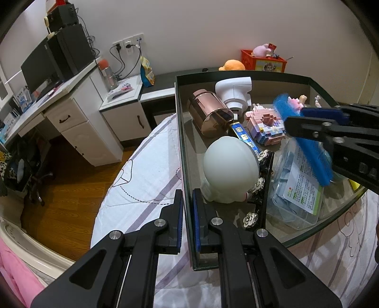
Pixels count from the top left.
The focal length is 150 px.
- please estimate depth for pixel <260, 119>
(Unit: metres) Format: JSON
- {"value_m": 0.159}
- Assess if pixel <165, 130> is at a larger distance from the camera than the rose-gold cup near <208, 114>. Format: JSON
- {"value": true}
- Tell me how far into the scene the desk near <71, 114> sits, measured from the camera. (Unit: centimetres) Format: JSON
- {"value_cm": 62.9}
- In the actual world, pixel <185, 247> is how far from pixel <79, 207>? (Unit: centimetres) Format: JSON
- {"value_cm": 120.6}
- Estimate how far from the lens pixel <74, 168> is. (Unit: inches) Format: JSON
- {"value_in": 44.6}
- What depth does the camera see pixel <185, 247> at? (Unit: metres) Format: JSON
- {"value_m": 0.120}
